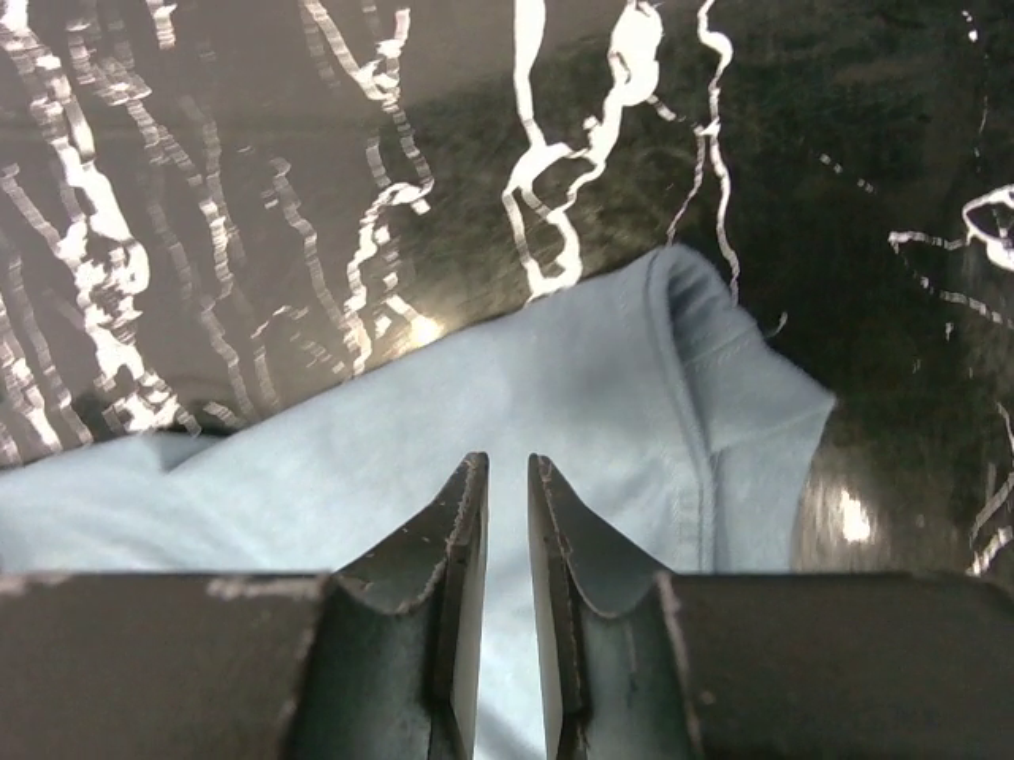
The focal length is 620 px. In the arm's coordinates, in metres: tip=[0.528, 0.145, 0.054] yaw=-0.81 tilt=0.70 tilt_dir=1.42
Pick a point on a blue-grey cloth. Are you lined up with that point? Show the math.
Blue-grey cloth: pixel (636, 379)
Where the gripper would land if lowered vertically: (566, 415)
Offset right in the picture ≈ 0.020 m
Offset up in the picture ≈ 0.014 m
Picture right, in the arm's axes = (cos(yaw), sin(yaw)) = (cos(-0.81), sin(-0.81)) = (0.689, -0.724)
Picture up, in the arm's axes = (-sin(yaw), cos(yaw)) = (0.724, 0.689)
Move = offset right · picture right + offset up · picture up = 0.020 · (0.689, -0.724) + 0.014 · (0.724, 0.689) = (0.024, -0.005) m
New position = tip + move = (0.528, 0.145) + (0.024, -0.005) = (0.552, 0.140) m
Distance to move = √(0.024² + (-0.005)²) = 0.025 m
Lined up (within 0.02 m)? 0.025 ≥ 0.02, so no
